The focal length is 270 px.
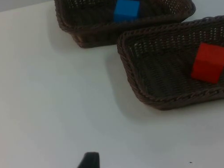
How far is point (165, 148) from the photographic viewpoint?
0.44 meters

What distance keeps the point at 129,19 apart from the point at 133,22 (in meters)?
0.03

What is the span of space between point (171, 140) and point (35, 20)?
0.45 m

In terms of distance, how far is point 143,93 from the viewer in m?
0.43

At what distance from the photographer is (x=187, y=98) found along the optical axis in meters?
0.43

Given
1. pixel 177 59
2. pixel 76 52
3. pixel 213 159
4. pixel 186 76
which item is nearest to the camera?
pixel 213 159

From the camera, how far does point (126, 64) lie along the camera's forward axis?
1.587 feet

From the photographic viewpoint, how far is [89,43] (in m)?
0.59

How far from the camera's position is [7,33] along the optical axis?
65.0cm

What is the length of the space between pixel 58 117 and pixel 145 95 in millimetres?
161

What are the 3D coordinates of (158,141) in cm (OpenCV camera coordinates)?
(7.6, 9.4, 44.6)

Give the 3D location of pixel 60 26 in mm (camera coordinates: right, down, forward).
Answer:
(-102, -115, 550)

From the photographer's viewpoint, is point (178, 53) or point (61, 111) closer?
point (61, 111)

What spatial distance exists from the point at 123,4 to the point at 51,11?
21.5cm

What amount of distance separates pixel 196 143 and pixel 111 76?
0.677ft

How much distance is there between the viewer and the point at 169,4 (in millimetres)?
667

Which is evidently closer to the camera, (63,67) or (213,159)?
(213,159)

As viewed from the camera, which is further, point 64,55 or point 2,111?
point 64,55

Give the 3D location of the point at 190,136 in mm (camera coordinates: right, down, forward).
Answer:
(129, 87, 452)

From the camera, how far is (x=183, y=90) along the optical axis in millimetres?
504

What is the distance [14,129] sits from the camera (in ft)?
1.52

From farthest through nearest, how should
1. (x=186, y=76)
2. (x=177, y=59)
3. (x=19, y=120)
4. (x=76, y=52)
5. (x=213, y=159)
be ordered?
(x=76, y=52) → (x=177, y=59) → (x=186, y=76) → (x=19, y=120) → (x=213, y=159)

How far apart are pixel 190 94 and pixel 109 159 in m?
0.16
